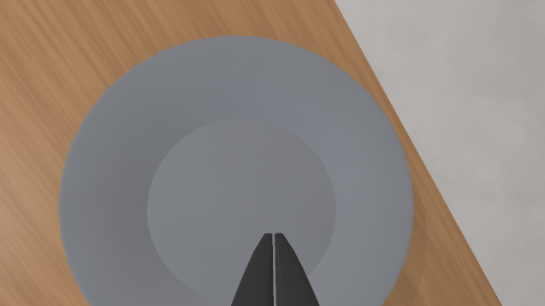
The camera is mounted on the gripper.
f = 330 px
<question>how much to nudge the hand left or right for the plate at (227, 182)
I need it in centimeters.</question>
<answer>3 cm left</answer>
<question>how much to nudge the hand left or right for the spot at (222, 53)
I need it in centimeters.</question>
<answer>3 cm left</answer>
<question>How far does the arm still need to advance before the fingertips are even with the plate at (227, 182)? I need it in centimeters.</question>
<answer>8 cm</answer>
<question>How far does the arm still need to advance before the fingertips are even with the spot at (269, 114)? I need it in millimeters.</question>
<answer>103 mm</answer>
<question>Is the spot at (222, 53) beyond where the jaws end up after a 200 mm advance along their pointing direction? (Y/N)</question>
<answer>N</answer>
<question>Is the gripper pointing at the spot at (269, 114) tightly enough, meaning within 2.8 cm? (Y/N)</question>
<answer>Y</answer>
